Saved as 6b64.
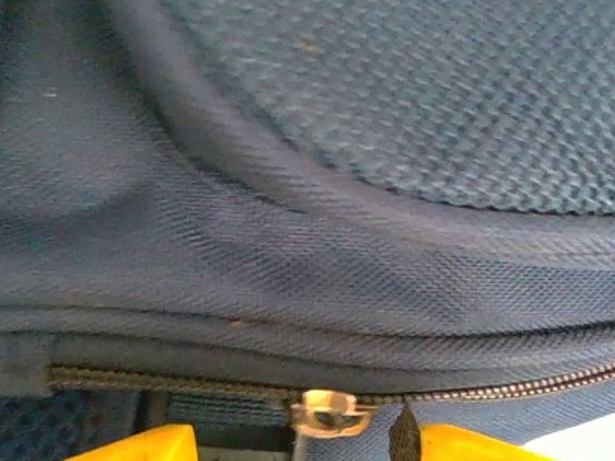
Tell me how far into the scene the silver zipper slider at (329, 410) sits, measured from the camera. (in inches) 4.1
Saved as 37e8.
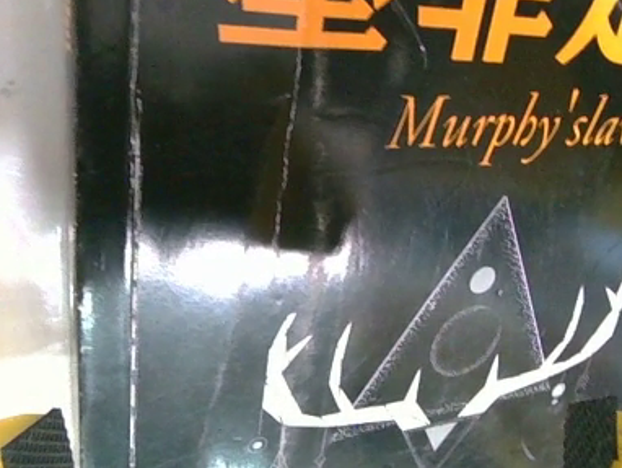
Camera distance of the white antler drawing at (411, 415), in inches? 5.4
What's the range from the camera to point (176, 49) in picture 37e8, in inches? 3.2
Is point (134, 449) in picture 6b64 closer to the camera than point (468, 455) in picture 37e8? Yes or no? yes
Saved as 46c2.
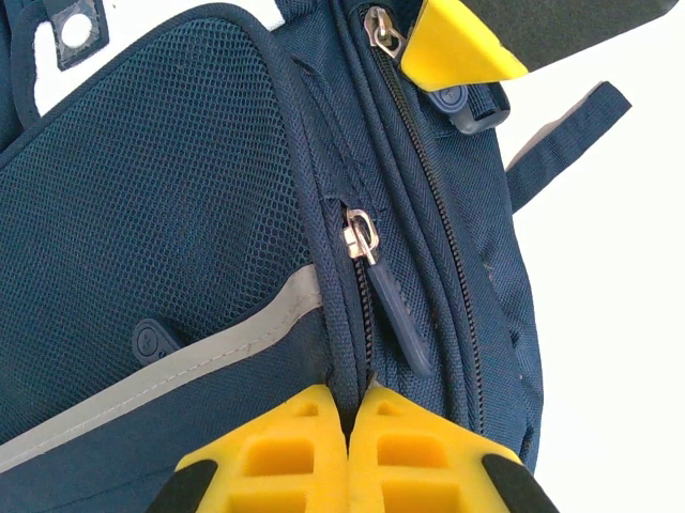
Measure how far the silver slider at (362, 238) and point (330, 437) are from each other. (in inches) 1.8
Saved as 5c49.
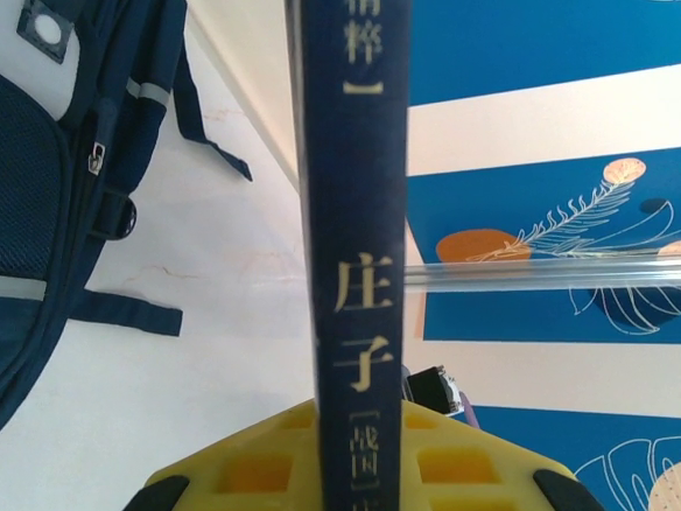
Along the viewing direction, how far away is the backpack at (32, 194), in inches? 9.5
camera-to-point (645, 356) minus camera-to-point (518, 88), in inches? 7.3
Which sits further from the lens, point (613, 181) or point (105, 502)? point (613, 181)
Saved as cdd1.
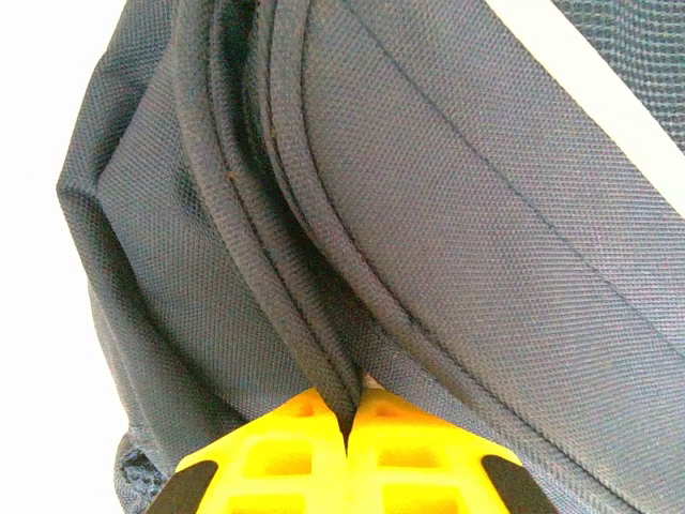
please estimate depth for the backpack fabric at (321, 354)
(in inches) 3.3
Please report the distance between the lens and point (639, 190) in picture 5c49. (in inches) 24.3
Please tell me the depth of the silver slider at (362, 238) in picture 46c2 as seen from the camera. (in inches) 3.9
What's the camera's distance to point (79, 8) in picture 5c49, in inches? 10.4
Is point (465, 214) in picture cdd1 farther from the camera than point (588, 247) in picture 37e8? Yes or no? no
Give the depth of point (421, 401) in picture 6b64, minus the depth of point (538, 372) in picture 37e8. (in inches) -1.7
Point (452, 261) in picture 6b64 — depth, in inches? 3.7
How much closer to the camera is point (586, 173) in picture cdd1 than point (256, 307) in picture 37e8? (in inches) 1.0
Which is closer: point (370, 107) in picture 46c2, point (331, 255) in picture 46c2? point (331, 255) in picture 46c2
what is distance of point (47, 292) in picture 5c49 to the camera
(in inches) 9.7
